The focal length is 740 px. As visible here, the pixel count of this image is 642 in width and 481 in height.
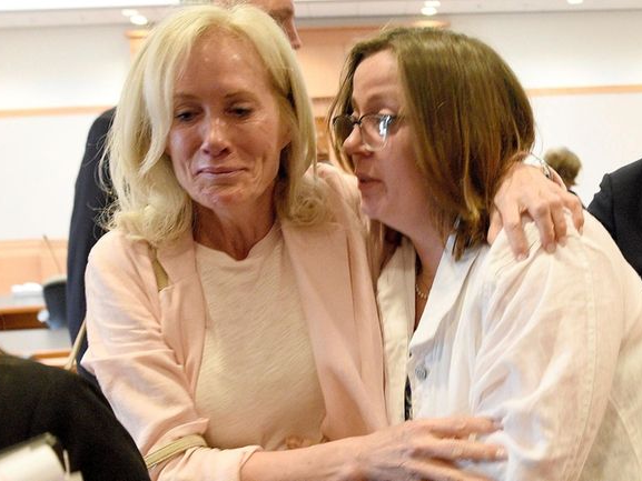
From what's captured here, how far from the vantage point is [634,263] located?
2.04 m

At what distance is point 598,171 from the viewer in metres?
8.49

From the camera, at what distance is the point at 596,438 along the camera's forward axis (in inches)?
44.2

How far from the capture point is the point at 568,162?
4.82 metres

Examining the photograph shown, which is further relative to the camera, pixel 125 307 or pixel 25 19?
pixel 25 19

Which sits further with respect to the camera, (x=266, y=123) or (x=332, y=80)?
(x=332, y=80)

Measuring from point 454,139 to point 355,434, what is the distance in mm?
564

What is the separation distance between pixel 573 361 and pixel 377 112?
22.5 inches

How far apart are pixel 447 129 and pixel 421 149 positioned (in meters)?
0.06

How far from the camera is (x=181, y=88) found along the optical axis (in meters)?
1.30

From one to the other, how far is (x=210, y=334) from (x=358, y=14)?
7.07 m

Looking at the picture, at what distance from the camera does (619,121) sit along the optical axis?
27.7 feet

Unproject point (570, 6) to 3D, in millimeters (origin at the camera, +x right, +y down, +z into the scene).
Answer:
(2733, -2575, 8001)

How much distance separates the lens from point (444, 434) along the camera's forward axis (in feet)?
3.70

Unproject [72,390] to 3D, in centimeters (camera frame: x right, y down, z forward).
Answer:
(-29, 18, 87)

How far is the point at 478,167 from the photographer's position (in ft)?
4.24

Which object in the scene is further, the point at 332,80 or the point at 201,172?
the point at 332,80

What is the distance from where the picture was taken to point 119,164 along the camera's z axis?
143cm

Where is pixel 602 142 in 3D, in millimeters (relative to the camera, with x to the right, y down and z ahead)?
(3278, -1141, 8484)

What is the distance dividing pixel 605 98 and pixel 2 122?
6.94 metres

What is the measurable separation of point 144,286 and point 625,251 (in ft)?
4.55
